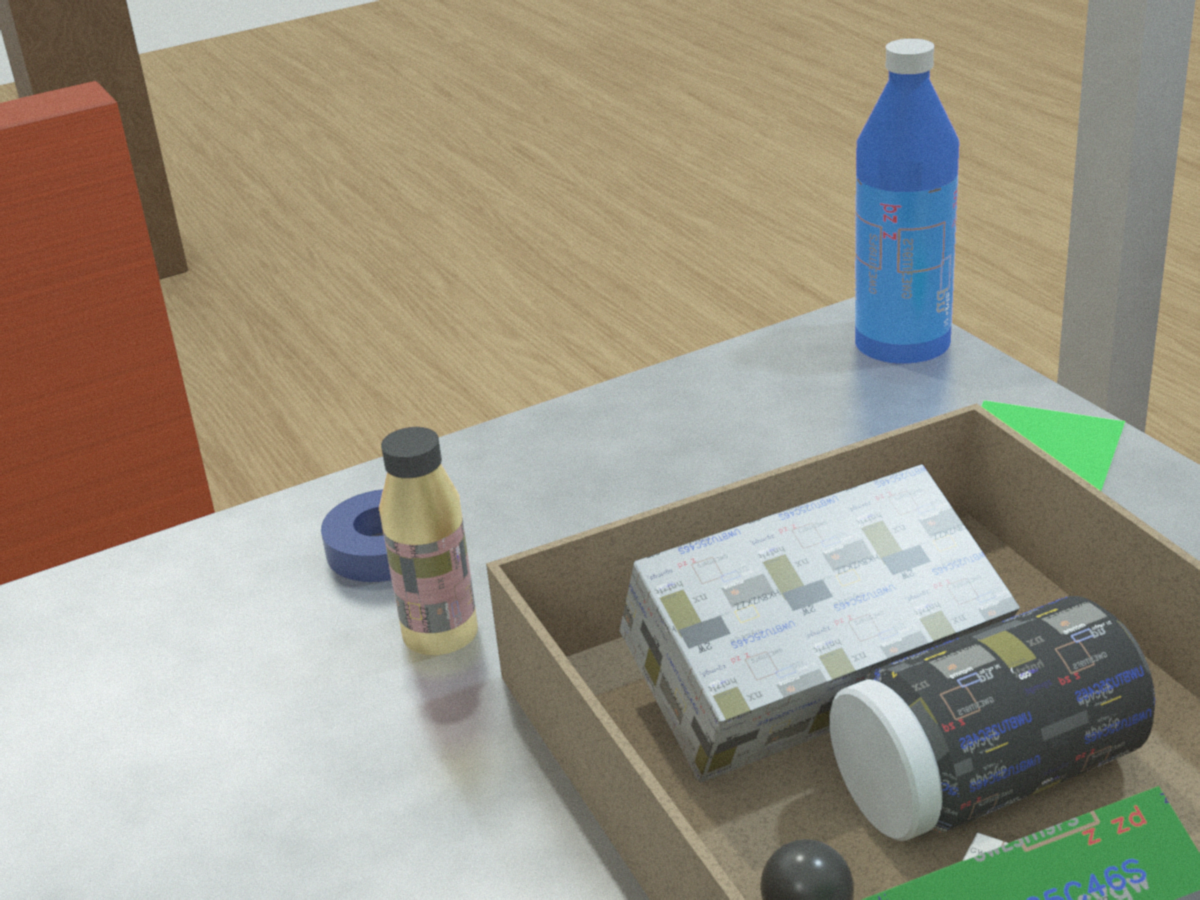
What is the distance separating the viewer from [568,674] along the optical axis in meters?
0.748

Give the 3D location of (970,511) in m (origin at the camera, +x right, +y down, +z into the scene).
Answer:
(0.217, 0.036, 0.955)

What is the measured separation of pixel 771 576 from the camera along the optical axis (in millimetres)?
783

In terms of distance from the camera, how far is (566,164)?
392.7 cm

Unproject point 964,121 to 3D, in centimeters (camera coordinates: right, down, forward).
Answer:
(88.6, -79.8, 397.0)

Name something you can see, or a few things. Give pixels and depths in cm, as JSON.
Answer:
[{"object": "jar", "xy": [992, 717], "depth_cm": 71.0}, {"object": "box", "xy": [802, 614], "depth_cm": 77.2}]

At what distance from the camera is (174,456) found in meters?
2.381

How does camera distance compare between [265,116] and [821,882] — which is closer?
[821,882]

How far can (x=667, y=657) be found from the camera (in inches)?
30.47

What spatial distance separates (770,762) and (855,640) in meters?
0.077

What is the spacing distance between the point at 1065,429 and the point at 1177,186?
2.757 meters

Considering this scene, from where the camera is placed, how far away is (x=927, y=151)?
1.044m

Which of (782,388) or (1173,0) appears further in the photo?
(1173,0)

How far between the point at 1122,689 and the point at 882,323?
430 mm

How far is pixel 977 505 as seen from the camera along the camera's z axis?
0.946 metres

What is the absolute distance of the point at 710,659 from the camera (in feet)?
2.468

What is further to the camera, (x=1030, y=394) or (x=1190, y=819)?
(x=1030, y=394)

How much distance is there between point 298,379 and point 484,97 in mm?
1532
